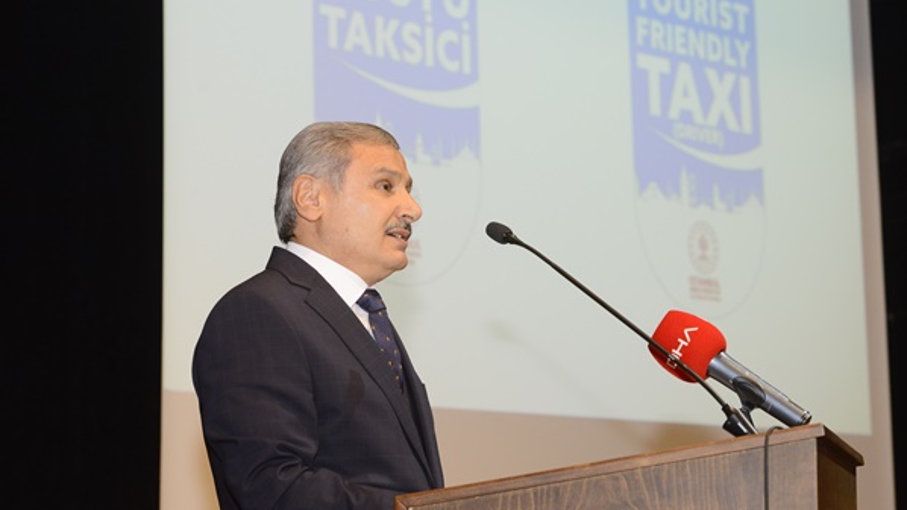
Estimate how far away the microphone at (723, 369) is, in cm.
375.0
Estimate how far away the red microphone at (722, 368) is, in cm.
375.0
